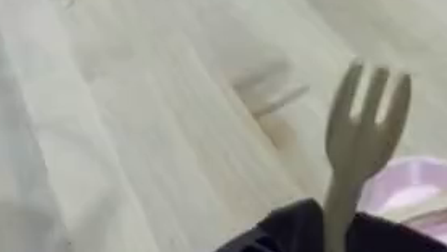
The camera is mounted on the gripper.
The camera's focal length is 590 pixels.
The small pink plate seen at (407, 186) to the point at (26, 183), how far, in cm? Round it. about 25 centimetres
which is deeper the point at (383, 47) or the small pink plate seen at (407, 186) the point at (383, 47)
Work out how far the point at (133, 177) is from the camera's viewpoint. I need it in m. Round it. about 0.40 metres
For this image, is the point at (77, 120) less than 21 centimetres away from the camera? no
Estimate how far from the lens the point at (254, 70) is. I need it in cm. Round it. about 44 centimetres
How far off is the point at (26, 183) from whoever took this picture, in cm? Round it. about 42 centimetres
